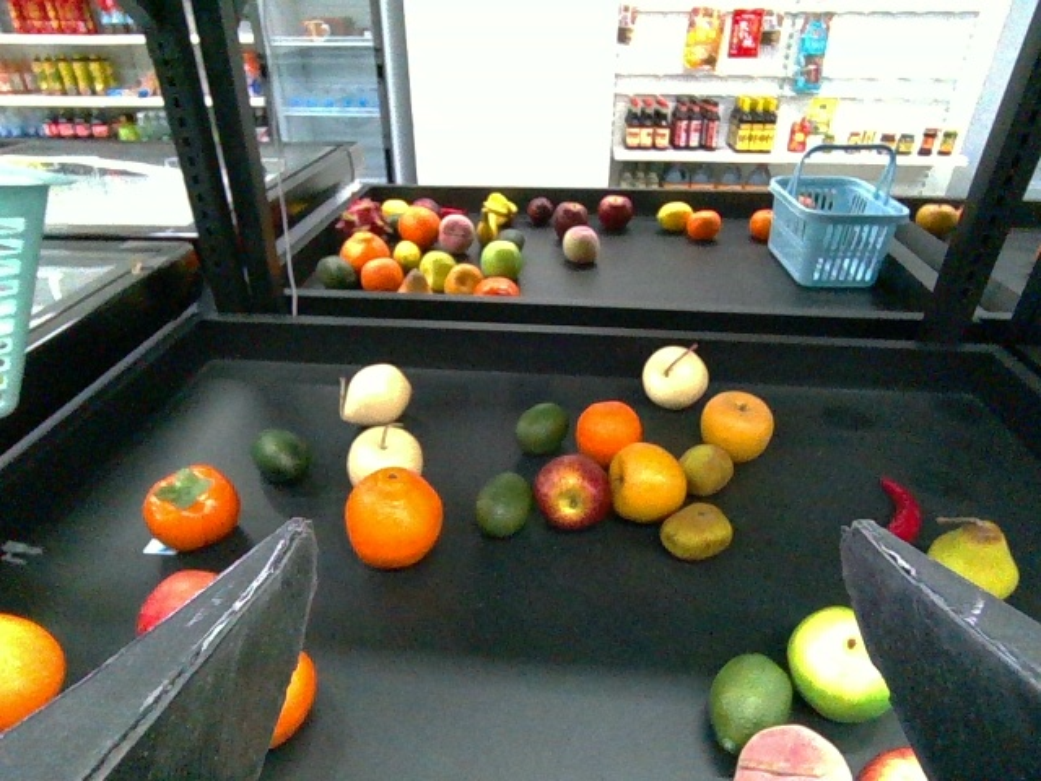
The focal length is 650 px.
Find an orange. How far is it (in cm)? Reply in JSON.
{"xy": [396, 511], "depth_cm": 62.6}
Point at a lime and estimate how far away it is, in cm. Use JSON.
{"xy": [505, 500], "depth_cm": 69.1}
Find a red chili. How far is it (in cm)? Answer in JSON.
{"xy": [905, 524], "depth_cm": 70.1}
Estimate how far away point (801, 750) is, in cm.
43.7
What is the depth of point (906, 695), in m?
0.090
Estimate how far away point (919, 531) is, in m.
0.723
